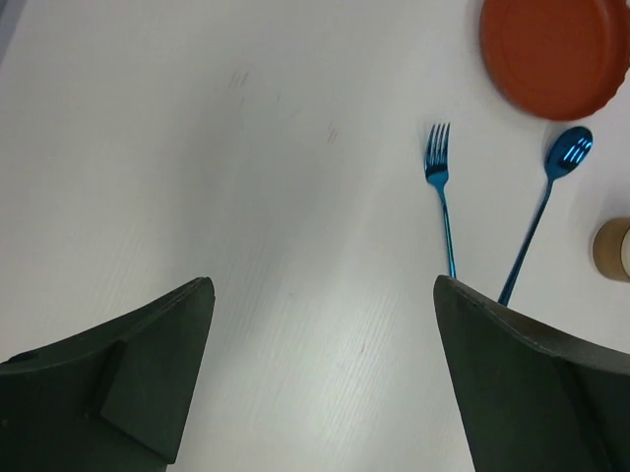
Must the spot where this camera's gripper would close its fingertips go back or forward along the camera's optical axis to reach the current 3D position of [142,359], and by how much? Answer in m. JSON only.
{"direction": "back", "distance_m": 0.057}

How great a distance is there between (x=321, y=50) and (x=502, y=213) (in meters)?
0.234

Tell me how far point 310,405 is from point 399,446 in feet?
0.324

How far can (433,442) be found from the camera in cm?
37.2

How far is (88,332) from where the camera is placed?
92mm

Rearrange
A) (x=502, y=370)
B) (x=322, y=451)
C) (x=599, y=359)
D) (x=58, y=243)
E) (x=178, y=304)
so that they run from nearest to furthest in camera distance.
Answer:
1. (x=599, y=359)
2. (x=502, y=370)
3. (x=178, y=304)
4. (x=58, y=243)
5. (x=322, y=451)

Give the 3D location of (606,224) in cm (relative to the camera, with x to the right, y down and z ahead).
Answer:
(30.7, -1.3, 40.6)

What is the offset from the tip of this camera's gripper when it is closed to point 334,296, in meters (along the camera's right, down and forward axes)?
(0.012, 0.035, 0.198)

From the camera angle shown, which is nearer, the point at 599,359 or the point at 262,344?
the point at 599,359

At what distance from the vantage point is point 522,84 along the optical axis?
38.0cm

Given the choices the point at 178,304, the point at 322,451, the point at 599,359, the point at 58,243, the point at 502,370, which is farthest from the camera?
the point at 322,451

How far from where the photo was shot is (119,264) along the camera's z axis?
1.009 ft

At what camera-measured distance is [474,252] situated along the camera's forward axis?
0.377 meters

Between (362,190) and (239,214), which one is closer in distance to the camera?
(239,214)

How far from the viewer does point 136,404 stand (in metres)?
0.090

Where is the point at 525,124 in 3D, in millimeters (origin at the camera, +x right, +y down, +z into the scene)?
(208, -114, 386)

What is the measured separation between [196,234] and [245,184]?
0.059 m

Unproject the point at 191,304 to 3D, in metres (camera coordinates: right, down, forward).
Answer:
(-0.042, 0.022, 0.126)

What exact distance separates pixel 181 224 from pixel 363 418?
24.0 cm

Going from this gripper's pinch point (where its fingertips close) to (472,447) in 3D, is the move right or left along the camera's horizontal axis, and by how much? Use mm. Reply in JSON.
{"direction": "right", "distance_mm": 44}

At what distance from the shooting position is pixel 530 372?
8.0 cm

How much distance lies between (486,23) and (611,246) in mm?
255

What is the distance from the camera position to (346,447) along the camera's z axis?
354 millimetres

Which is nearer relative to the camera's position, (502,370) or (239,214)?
(502,370)

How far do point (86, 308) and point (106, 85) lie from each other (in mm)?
178

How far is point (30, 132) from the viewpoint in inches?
11.45

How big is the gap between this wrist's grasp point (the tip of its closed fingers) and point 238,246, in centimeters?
19.2
